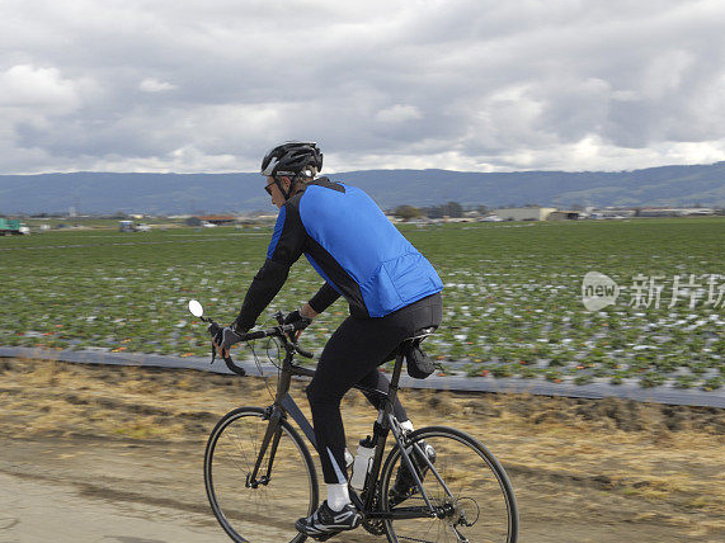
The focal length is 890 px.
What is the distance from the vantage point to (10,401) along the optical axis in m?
9.43

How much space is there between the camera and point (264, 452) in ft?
17.0

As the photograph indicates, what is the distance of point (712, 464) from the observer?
6.59m

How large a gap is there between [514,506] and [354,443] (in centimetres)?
334

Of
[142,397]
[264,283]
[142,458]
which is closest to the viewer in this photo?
[264,283]

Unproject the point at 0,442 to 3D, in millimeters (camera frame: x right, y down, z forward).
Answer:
(-3183, 1502, 7796)

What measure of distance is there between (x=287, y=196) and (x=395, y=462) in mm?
1460

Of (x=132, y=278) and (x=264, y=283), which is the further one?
(x=132, y=278)

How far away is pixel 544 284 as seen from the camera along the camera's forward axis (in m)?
23.1

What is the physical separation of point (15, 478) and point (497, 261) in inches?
1190

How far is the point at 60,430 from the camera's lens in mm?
8229

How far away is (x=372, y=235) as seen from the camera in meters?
4.20

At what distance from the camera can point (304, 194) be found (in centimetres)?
424

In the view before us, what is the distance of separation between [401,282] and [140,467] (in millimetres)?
3626

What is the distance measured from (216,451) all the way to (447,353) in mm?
6722

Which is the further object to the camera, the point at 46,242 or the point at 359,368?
the point at 46,242

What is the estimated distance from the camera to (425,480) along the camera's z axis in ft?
14.7

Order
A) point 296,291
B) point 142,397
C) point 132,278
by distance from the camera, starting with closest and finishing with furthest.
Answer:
point 142,397 < point 296,291 < point 132,278

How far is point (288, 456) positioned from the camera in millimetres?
5026

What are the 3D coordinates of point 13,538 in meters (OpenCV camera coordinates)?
(-2.03, 1.55, 5.13)

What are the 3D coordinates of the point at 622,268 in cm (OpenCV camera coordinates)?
(893, -11, 3071)

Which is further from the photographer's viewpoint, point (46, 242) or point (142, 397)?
point (46, 242)

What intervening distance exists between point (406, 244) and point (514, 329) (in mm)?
9996
